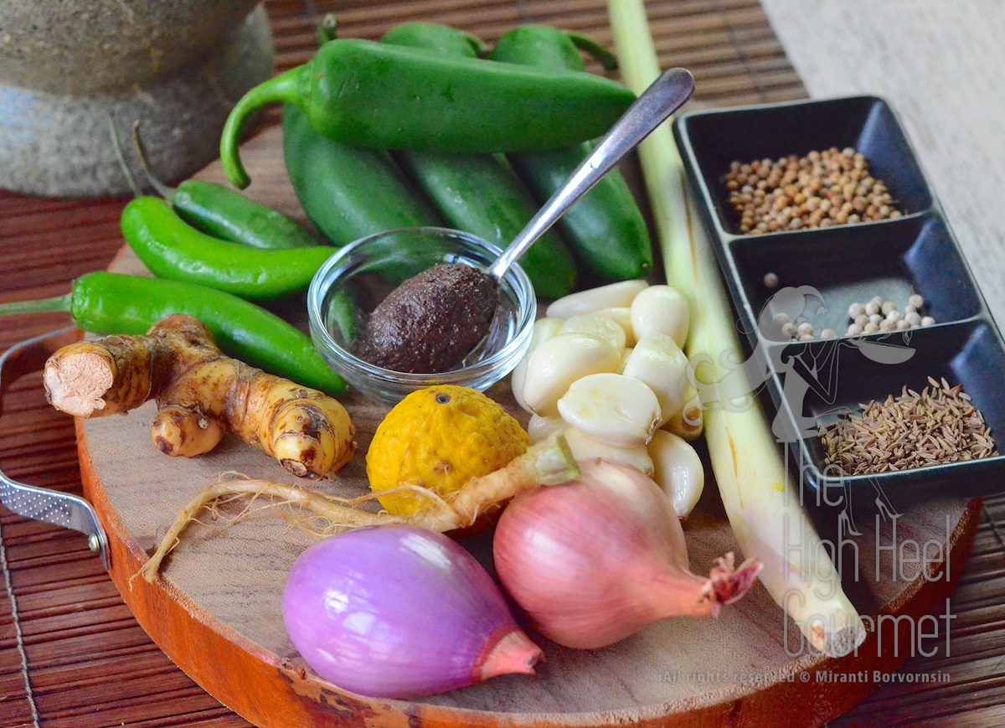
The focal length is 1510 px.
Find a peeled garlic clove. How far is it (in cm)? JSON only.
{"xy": [596, 299], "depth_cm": 44.5}
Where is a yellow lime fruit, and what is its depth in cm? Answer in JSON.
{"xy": [439, 443], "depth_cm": 37.8}
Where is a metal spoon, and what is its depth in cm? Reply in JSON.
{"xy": [472, 295], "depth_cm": 42.8}
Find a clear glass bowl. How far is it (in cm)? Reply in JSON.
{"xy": [382, 276], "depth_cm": 45.8}
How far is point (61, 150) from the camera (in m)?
0.52
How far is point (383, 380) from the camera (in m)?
0.41
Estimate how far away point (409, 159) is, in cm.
47.6
